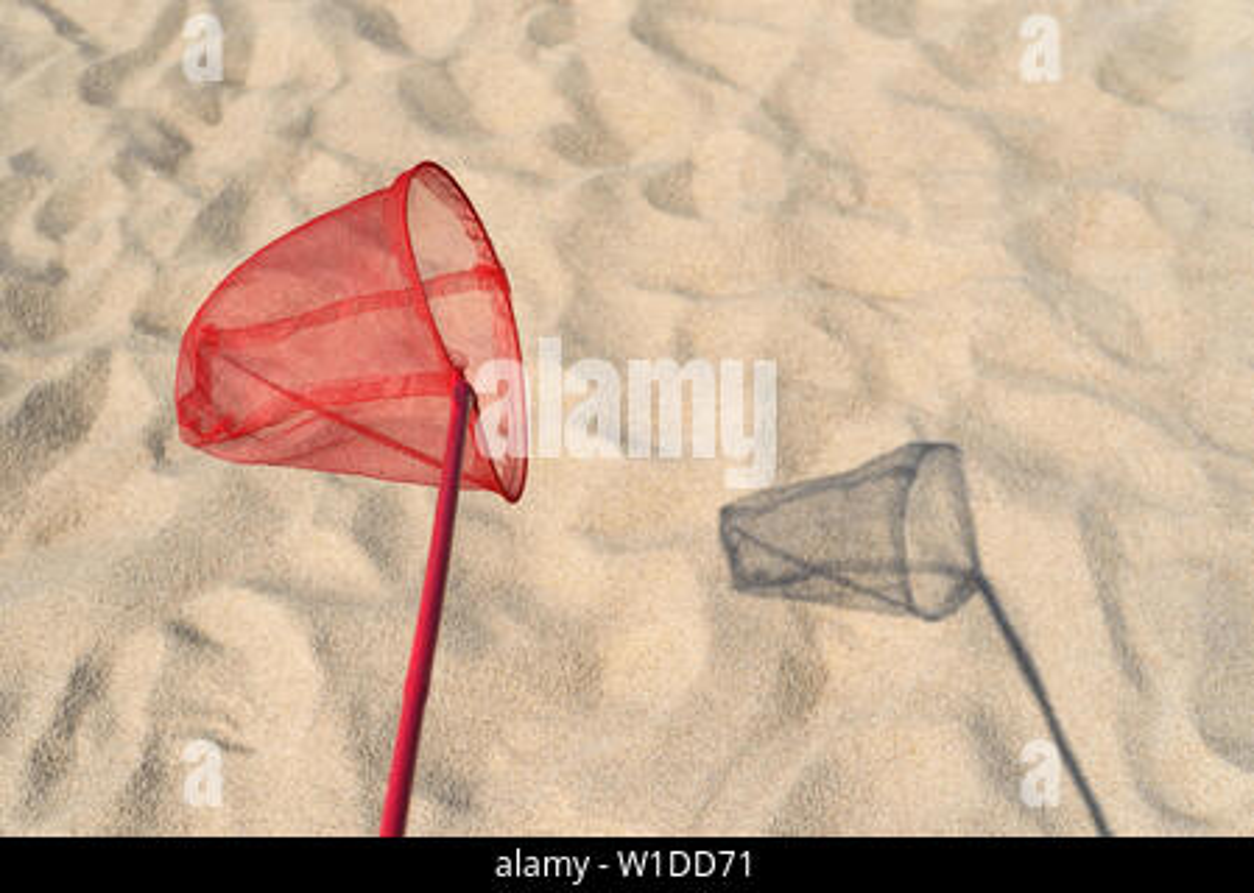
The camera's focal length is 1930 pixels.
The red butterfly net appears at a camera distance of 1.18 m.
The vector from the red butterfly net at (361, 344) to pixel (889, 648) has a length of 0.40 m.
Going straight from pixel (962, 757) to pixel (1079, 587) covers 0.16 m.
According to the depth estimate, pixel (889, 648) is 1.28 m from the camera.
